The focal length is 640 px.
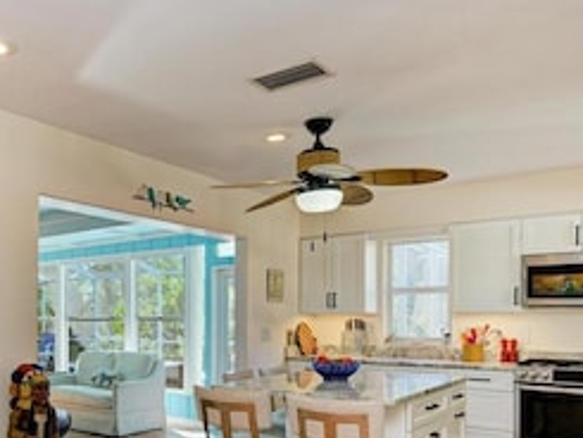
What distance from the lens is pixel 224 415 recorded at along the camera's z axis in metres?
3.19

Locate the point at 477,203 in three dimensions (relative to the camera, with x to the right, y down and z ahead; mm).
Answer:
(1477, -81, 6213)

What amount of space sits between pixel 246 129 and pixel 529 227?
2903 mm

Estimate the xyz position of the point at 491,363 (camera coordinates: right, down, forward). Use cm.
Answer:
(159, 125, 592)

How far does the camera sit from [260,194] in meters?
5.97

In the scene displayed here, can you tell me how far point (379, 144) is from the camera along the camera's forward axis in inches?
185

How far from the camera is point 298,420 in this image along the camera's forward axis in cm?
303

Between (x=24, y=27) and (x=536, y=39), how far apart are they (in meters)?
2.13

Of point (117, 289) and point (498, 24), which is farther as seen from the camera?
point (117, 289)

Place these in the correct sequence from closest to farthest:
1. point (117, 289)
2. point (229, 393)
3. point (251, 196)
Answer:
point (229, 393)
point (251, 196)
point (117, 289)

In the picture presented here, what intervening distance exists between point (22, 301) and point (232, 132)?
5.51 ft

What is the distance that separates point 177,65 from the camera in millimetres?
3015

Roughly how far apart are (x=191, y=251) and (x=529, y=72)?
15.1 ft

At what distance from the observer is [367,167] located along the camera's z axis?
212 inches

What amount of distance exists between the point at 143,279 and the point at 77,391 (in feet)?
6.30

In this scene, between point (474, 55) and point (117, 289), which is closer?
point (474, 55)

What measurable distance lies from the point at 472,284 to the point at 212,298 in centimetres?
278

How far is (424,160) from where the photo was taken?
5296 millimetres

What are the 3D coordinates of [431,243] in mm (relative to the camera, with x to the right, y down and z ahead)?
(1182, 273, 6440)

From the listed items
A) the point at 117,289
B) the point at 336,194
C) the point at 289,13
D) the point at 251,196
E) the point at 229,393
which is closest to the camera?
the point at 289,13

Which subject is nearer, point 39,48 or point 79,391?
point 39,48

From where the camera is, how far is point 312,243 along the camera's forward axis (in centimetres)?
668

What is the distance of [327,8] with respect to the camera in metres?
2.64
